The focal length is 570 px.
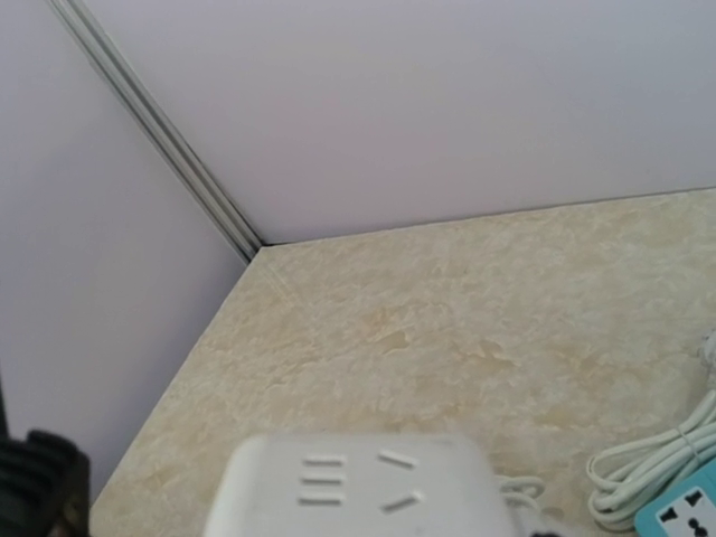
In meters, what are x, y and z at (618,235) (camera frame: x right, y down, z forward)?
(0.268, -0.034, 0.545)

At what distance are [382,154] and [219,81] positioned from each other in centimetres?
23.3

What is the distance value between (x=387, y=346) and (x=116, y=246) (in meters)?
0.405

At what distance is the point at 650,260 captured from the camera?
50.1 cm

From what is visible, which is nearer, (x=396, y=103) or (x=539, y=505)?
(x=539, y=505)

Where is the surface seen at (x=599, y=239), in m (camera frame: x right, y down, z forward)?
(0.251, -0.030, 0.554)

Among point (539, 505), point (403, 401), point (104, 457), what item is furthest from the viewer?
point (104, 457)

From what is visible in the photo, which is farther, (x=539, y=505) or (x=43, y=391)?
(x=43, y=391)

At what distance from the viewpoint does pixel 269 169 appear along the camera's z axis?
0.794 m

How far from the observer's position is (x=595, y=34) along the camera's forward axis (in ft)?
1.553

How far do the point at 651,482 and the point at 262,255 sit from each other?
26.38 inches

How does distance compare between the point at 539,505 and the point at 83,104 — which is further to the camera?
the point at 83,104

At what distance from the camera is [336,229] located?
0.829m

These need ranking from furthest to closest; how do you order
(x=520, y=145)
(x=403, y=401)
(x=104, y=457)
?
(x=104, y=457) > (x=520, y=145) > (x=403, y=401)

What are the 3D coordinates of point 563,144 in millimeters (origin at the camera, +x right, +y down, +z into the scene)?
(221, -130, 571)

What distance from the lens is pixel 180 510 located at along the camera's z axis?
56.6cm

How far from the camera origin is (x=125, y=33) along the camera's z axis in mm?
709

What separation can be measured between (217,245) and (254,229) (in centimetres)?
6.6

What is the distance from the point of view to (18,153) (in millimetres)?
643

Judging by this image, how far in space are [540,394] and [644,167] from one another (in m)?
0.268

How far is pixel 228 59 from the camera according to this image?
0.675m

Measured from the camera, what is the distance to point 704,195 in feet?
1.706

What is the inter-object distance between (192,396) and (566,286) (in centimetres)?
47.0
